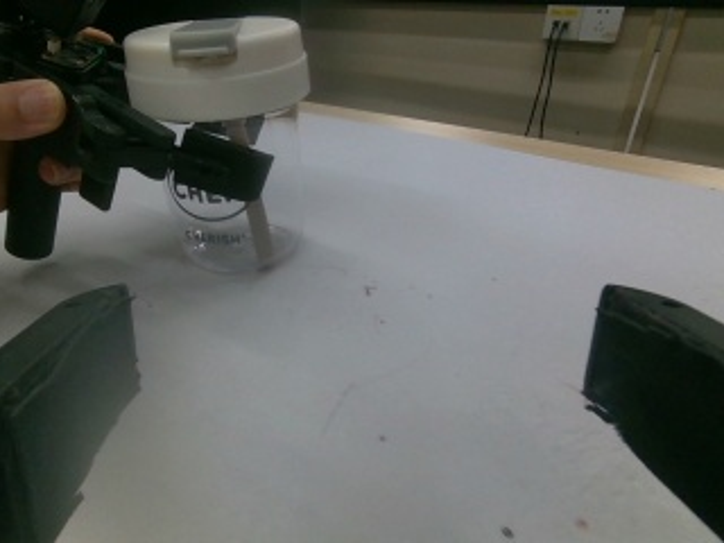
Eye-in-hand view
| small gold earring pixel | not in the image |
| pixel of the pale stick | 256,227 |
